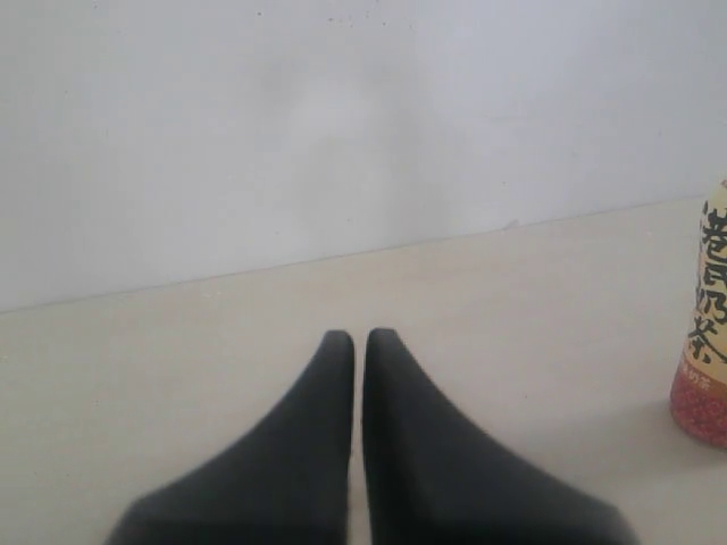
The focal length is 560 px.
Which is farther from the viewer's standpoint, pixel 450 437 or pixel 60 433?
pixel 60 433

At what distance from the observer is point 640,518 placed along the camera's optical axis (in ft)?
0.99

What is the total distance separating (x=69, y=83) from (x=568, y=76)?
0.53m

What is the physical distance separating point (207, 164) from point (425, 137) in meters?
0.24

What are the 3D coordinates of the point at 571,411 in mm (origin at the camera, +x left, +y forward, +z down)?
(-144, 386, 113)

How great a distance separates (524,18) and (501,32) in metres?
0.03

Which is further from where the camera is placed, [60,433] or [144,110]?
[144,110]

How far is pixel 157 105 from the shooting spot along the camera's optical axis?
57.4 cm

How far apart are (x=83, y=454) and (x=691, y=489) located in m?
0.39

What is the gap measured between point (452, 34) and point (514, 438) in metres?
0.42

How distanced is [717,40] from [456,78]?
312mm

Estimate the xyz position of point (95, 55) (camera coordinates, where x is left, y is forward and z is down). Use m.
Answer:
(0.257, 0.547, -0.186)

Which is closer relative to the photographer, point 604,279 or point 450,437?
point 450,437

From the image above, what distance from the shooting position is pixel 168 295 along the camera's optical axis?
0.64m

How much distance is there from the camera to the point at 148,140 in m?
0.59

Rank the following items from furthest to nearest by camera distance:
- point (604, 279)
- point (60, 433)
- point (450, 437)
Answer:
point (604, 279)
point (60, 433)
point (450, 437)

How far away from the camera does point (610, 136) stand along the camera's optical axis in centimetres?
67.6

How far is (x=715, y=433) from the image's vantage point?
1.100 ft

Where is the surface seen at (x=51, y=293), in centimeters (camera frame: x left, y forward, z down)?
(35.1, 64.1, 5.2)

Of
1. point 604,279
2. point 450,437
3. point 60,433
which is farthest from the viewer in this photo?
point 604,279

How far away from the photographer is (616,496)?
0.32 meters

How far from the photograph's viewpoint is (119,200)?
608mm

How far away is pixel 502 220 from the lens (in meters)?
0.70
